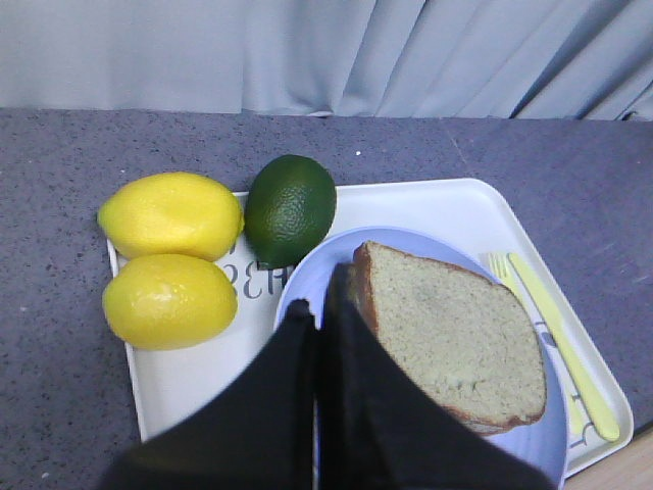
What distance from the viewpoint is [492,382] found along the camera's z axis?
323 mm

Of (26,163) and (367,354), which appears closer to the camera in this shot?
(367,354)

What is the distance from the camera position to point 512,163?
0.58 meters

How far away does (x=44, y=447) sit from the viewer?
0.27 meters

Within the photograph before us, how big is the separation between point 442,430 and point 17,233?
0.33m

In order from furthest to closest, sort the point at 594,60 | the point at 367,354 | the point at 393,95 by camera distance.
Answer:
the point at 594,60
the point at 393,95
the point at 367,354

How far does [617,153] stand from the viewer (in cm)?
68.4

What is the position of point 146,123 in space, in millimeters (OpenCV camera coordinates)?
(-147, -80, 408)

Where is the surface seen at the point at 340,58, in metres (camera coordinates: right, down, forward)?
(0.011, -0.137, 0.420)

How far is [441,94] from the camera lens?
53.1cm

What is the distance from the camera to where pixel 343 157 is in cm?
47.6

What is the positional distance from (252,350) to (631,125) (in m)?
0.69

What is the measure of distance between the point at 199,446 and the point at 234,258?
1.019 feet

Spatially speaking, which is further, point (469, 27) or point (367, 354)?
point (469, 27)

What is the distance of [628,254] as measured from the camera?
56.6cm

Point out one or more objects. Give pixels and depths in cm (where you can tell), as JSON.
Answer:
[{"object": "dark green fruit", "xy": [291, 207], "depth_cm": 33.7}, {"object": "yellow fork", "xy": [510, 281]}]

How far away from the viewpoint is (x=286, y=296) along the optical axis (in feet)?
1.09

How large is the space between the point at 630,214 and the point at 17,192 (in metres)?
0.64
